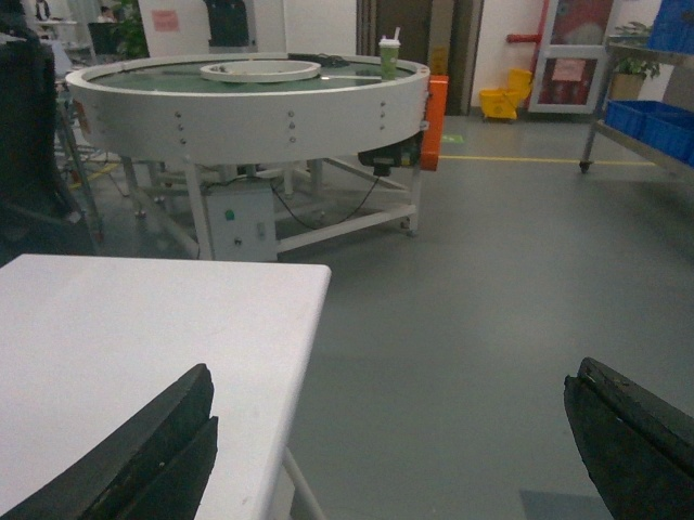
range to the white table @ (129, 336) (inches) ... 20.4
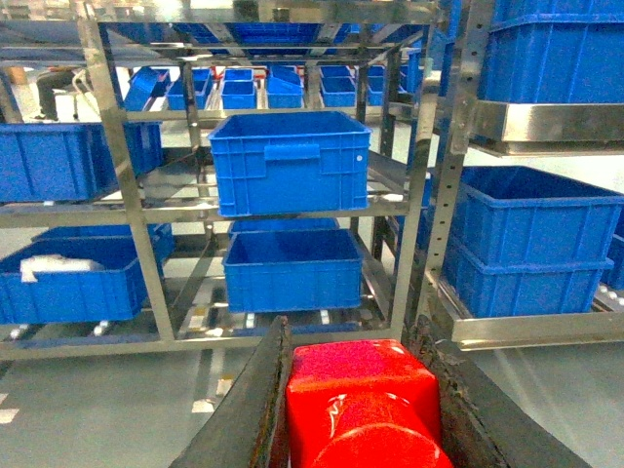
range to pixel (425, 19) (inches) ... 29.4
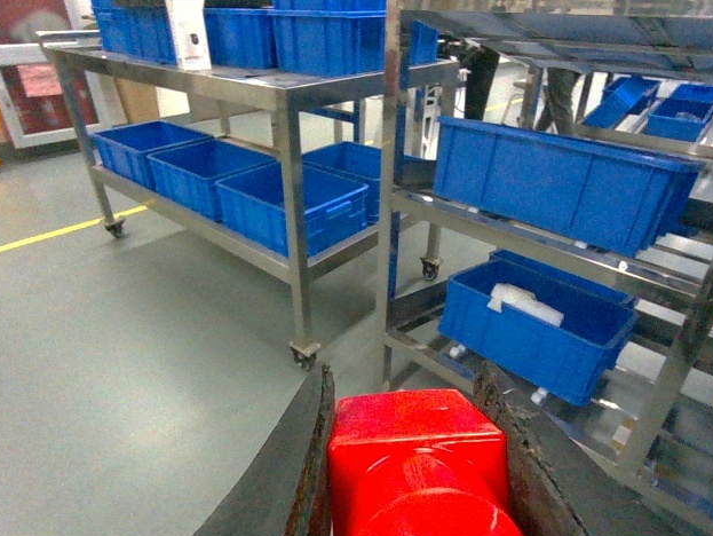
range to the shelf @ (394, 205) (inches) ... 42.9
